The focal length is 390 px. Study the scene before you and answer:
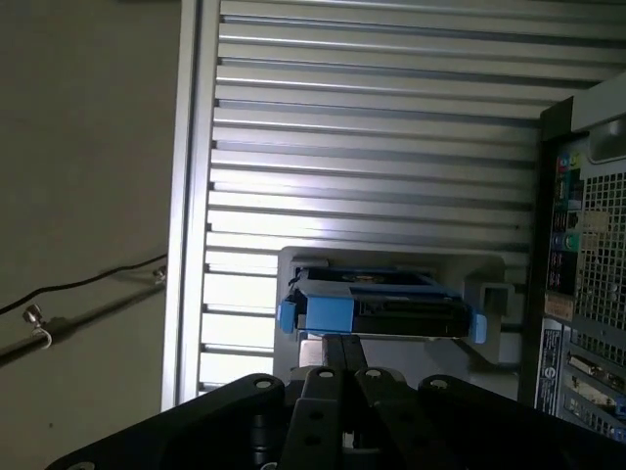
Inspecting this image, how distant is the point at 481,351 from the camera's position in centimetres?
37.5

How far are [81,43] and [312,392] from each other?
4.681 ft

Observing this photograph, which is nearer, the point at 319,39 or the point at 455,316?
the point at 455,316

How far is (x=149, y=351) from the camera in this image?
46.93 inches

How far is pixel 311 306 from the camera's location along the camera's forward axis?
21.9cm

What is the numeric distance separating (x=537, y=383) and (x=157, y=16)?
4.369 feet

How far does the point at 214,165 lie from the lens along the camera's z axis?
0.38 m

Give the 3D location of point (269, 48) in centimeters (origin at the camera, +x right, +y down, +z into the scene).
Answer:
(-4.3, -18.3, 36.9)

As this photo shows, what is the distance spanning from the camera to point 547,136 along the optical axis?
1.121 ft

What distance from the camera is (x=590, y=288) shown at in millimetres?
299

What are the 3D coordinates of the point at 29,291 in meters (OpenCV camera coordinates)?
(-0.884, 0.161, 1.190)

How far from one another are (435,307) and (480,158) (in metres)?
0.21

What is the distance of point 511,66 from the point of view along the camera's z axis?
365 mm

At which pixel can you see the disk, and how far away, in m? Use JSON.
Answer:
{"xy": [392, 311], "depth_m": 0.223}

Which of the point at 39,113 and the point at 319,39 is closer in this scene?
the point at 319,39

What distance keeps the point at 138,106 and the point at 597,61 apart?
115.8cm

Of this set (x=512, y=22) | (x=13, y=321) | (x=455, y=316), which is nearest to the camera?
(x=455, y=316)

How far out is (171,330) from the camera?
0.38m
